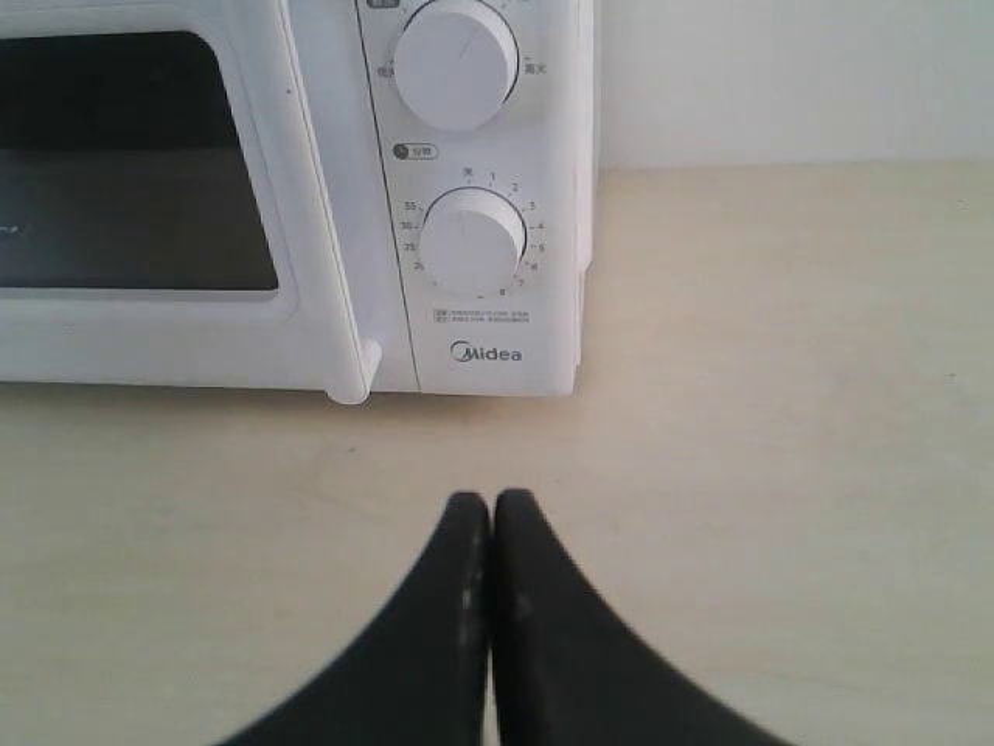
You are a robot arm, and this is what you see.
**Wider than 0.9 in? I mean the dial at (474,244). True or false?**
True.

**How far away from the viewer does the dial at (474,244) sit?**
12.9 in.

